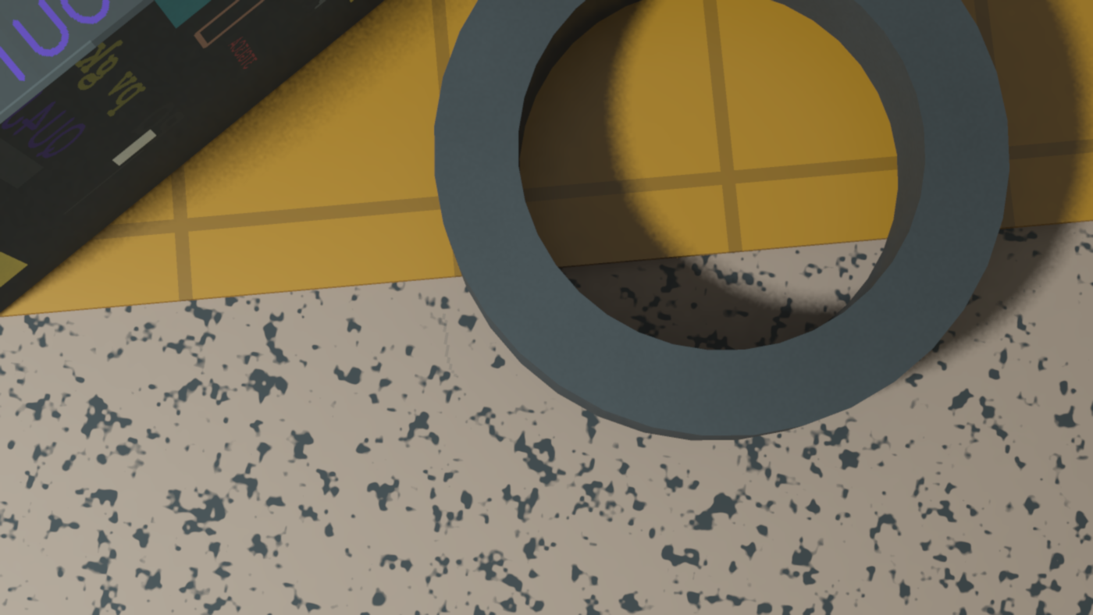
Prompt: What is the distance between the camera and the point at column 98, row 216? Measure in cm. Number only.
Response: 32.7

Prompt: What's the distance to the point at column 554, row 321 from the camera position? Measure in cm. Number only.
Response: 31.0

Prompt: camera to the point at column 503, row 35 distance pls
Measure in cm. Number only.
Response: 31.6

Prompt: depth of the point at column 45, row 266
Measure in cm. Number only.
Response: 32.9

Prompt: Need depth of the point at column 841, row 418 from the camera. Measure in cm. Number only.
Response: 33.4

Prompt: Compute the depth of the point at column 567, row 44 in camera coordinates. Measure in cm. Number only.
Response: 33.7

Prompt: Estimate the distance that separates the point at column 272, row 83 and the point at column 98, row 216. Measure in cm. Number only.
Response: 4.3

